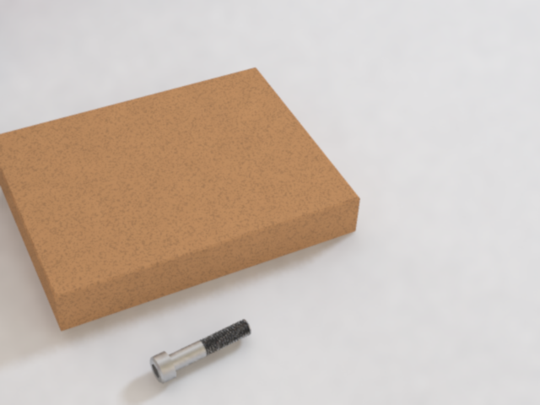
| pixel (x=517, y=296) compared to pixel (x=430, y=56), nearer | pixel (x=517, y=296) |
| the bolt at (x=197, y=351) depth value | 41 cm |
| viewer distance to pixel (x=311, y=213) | 45 cm |
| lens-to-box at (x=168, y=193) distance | 45 cm |
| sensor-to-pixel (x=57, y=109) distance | 54 cm |
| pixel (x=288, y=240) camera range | 45 cm |
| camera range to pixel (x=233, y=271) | 45 cm |
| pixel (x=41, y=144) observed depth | 48 cm |
